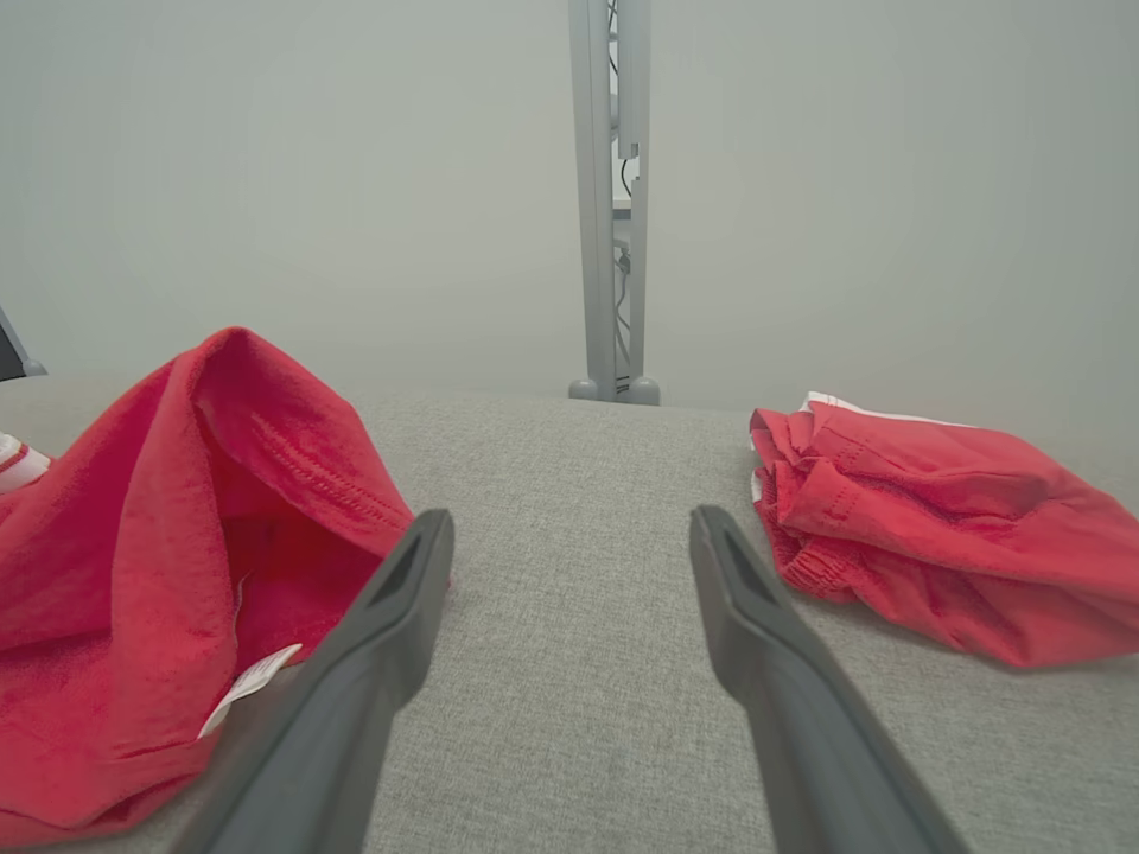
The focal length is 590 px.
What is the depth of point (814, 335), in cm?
66.2
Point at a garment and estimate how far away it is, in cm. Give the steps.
Position in the image: (102, 558)
Endpoints: (39, 476), (180, 789)
Size in the image = sqrt((180 - 39)^2 + (789 - 476)^2) = 343 px
Actual size ≈ 11.0 cm
Depth = focal length * actual size / size in the image = 590 * 11.0 / 343 = 18.9 cm
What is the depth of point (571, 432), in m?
0.388
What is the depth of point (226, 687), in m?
0.185
